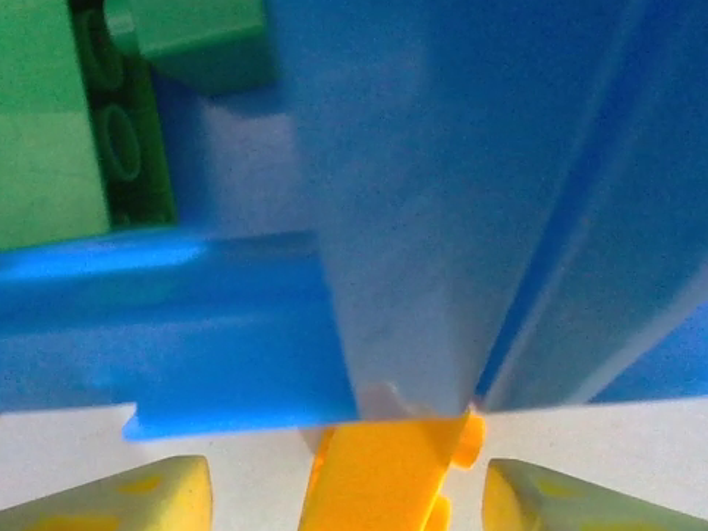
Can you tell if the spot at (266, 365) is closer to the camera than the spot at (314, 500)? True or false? true
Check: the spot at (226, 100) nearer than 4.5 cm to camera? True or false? false
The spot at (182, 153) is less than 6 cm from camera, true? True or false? false
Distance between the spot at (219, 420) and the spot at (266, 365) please 0.9 cm
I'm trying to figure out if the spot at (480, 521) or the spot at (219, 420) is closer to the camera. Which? the spot at (219, 420)
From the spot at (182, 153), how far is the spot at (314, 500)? 7.0 cm
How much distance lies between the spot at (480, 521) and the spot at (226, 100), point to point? 10.3 cm
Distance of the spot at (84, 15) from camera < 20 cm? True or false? true
